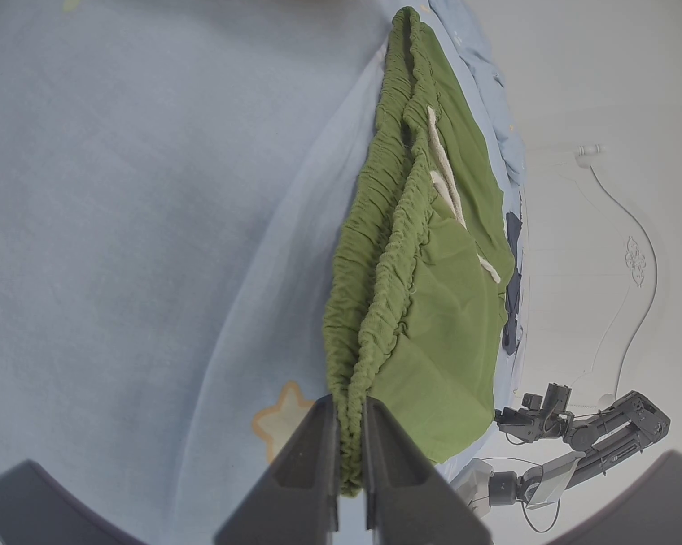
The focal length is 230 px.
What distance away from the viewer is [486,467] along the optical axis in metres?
0.385

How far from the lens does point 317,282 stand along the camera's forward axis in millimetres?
101

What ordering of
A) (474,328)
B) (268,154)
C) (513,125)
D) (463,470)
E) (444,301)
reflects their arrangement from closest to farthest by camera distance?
(268,154) < (444,301) < (474,328) < (463,470) < (513,125)

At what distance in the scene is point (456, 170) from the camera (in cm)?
17.6

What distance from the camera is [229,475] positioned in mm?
66

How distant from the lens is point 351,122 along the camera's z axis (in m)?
0.118

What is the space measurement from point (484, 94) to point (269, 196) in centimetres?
75.6

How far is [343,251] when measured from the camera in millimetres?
104

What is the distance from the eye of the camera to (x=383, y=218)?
0.116 meters

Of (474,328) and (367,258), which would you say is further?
(474,328)

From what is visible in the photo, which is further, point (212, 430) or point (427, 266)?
point (427, 266)

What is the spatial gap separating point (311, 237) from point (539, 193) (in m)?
1.420

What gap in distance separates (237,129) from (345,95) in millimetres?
75

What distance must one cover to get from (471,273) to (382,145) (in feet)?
0.345

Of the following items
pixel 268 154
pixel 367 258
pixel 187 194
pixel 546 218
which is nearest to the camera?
pixel 187 194

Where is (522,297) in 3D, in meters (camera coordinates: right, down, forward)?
(0.802, 0.109, 0.857)

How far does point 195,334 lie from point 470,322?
0.541 feet

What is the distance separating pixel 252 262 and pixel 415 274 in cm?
7.9

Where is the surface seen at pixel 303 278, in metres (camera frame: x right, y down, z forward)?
(-0.015, 0.003, 0.097)

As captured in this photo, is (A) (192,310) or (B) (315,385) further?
(B) (315,385)

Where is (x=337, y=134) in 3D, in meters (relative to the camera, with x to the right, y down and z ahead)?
(-0.002, -0.072, 0.110)

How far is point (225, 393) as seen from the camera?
7.0 centimetres

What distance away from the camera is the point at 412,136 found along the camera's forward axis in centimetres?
13.6
